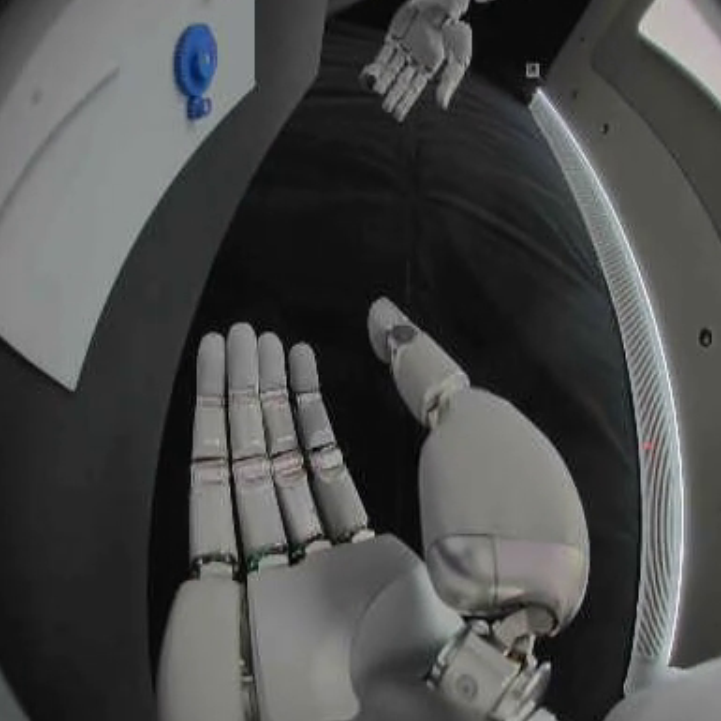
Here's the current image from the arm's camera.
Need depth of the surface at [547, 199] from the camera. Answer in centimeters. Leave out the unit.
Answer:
105
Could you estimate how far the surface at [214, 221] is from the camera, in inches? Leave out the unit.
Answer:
12
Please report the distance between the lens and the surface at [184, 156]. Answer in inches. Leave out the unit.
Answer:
8
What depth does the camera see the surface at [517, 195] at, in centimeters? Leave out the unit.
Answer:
97
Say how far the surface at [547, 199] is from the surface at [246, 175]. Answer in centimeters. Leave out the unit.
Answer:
146
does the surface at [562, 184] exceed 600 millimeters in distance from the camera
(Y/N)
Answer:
Y
